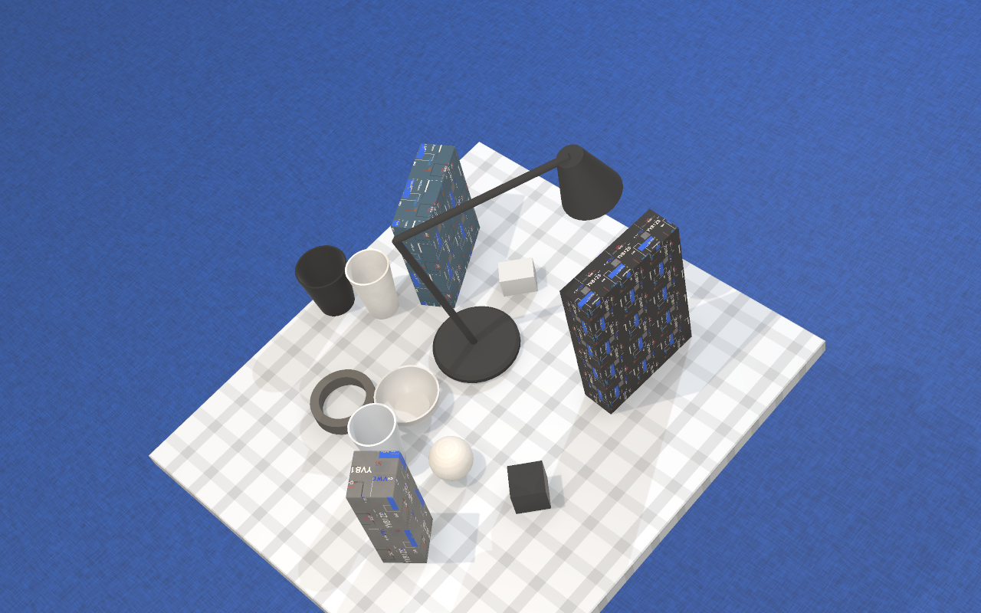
Is the gap between the camera and the bowl at x=408, y=394 smaller than 1.5 m? Answer: No
Is it the case that the surface at x=519, y=109 lies farther from the camera than the surface at x=334, y=280? Answer: Yes
Depth of the cup at x=373, y=282 from the viewer (m)? Number only. Answer: 2.19
Nearer to camera: the block at x=517, y=276, or the surface at x=37, y=211? Answer: block at x=517, y=276
How far is the cup at x=373, y=282 located from the block at x=517, y=276 (m)? Number only. Answer: 0.23
Range to the surface at x=367, y=396 (m)? Number only. Answer: 2.18
How far away does the surface at x=609, y=258 sit from the point where this was shot (m)? Number only. Answer: 1.93
Estimate how far from the lens the surface at x=310, y=559 is. Measure in m. Number only. Answer: 2.06
